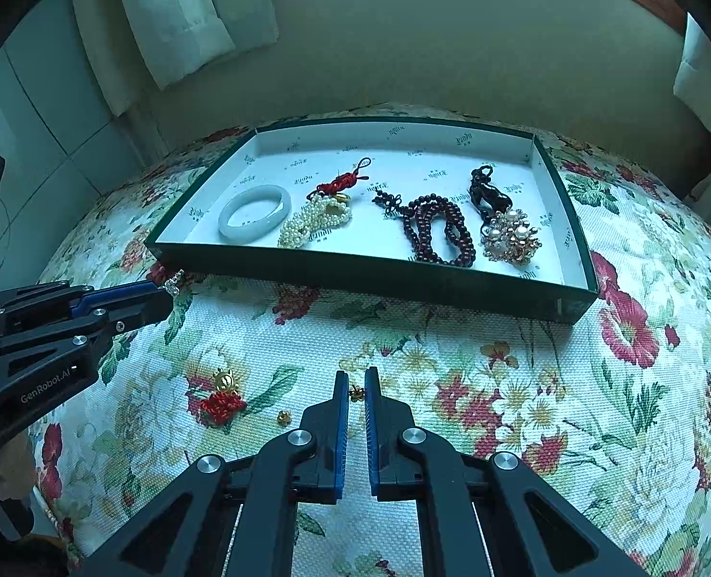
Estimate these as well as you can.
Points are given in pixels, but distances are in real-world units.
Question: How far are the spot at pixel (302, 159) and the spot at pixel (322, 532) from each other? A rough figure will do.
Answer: 331 millimetres or so.

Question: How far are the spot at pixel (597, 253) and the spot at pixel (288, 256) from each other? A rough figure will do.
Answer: 234 millimetres or so.

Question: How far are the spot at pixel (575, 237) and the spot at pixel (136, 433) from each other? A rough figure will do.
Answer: 321 millimetres or so.

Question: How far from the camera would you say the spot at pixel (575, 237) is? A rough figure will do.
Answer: Roughly 154 millimetres.

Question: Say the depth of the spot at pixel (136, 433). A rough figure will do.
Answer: Somewhere near 138 millimetres.

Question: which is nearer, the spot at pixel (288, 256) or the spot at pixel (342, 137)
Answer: The spot at pixel (288, 256), it seems.

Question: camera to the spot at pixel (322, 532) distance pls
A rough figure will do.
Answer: The spot at pixel (322, 532) sits about 102 millimetres away.

